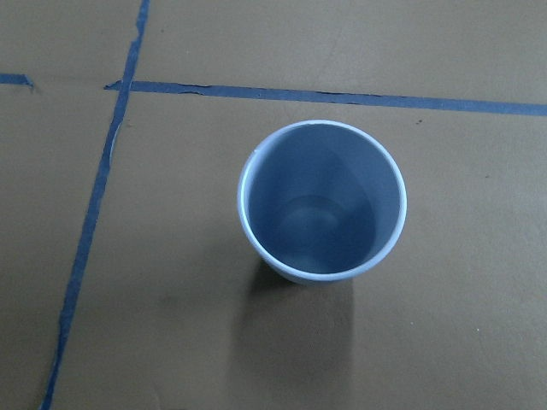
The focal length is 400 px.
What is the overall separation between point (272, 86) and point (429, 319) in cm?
21.2

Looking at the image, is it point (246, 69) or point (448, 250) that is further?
point (246, 69)

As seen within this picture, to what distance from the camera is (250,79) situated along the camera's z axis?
327 mm

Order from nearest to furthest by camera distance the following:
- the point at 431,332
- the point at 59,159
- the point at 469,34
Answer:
the point at 431,332, the point at 59,159, the point at 469,34

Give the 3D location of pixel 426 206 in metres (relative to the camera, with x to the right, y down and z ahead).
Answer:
(0.111, 0.002, 0.288)

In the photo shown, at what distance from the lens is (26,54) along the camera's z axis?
0.344 metres

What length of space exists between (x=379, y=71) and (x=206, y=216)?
18.3 centimetres

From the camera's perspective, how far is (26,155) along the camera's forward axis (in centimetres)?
31.2

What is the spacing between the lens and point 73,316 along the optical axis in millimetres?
272

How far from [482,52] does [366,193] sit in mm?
198

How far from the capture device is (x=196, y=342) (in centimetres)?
26.4

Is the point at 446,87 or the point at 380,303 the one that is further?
the point at 446,87

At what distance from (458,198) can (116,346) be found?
261mm

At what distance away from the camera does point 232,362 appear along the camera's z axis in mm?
259

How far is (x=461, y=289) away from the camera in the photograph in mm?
269

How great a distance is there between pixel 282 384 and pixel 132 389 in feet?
0.320

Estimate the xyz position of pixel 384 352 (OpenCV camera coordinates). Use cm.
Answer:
(7.2, 9.7, 25.8)

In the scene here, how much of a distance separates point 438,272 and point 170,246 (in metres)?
0.189

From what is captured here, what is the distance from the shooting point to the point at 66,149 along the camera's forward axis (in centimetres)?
31.2

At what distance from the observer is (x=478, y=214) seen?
0.933ft

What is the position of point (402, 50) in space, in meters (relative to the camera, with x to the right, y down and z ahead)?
(0.107, -0.128, 0.330)

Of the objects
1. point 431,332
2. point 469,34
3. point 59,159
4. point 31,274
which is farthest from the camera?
point 469,34

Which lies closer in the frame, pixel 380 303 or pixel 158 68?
pixel 380 303
